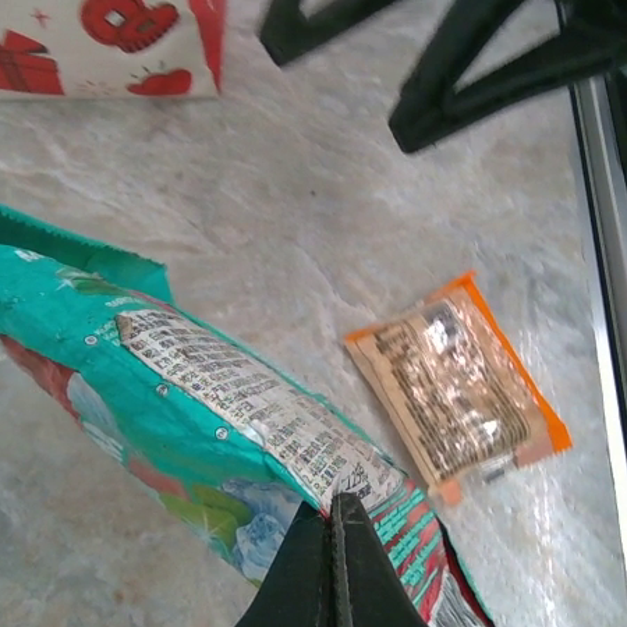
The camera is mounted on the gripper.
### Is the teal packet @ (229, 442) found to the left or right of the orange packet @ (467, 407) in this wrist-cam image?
left

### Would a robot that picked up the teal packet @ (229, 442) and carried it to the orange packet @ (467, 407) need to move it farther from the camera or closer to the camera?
farther

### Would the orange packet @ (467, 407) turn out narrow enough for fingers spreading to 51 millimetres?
nope

